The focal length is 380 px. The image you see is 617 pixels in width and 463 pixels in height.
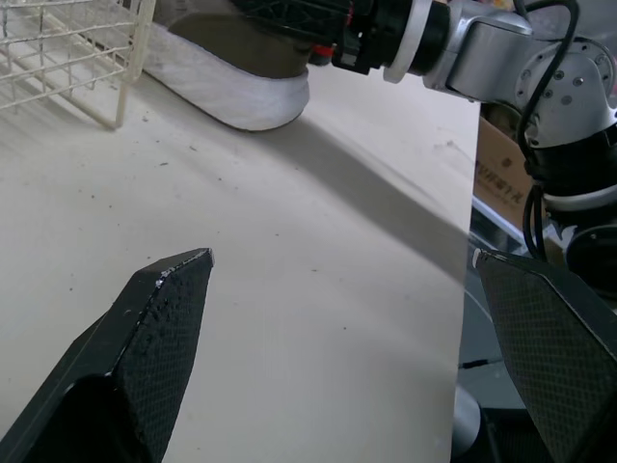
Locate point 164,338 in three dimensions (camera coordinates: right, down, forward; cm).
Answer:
(-2.7, 1.9, 7.1)

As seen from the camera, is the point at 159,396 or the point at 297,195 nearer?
the point at 159,396

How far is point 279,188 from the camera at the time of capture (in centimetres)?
22.5

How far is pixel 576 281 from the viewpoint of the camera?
70 mm

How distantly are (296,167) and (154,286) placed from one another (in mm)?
184

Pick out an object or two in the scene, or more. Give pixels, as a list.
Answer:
- cardboard box (495, 170)

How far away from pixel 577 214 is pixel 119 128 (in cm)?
29.6

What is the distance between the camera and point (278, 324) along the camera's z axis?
165mm

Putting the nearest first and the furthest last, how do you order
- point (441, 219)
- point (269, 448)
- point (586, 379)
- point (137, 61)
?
point (586, 379) < point (269, 448) < point (137, 61) < point (441, 219)

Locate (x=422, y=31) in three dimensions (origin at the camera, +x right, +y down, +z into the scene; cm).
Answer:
(6.9, -12.5, 23.2)

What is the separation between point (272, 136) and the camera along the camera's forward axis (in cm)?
25.1

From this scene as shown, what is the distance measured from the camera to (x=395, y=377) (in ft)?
0.58

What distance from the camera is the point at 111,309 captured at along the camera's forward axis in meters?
0.07

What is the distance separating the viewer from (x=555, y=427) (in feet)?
0.22

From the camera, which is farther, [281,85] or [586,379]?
[281,85]

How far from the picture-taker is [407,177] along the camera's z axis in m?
0.31

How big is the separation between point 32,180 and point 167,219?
0.05m
